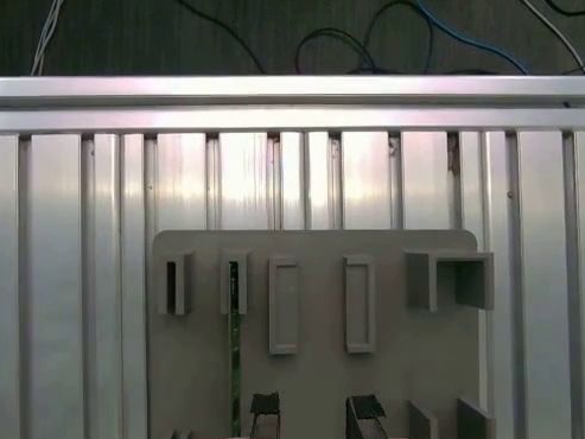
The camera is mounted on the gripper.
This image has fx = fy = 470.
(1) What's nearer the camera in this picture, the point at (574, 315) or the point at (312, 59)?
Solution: the point at (574, 315)
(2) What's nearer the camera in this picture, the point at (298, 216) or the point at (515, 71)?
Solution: the point at (298, 216)
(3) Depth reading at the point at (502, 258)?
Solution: 12.3 inches
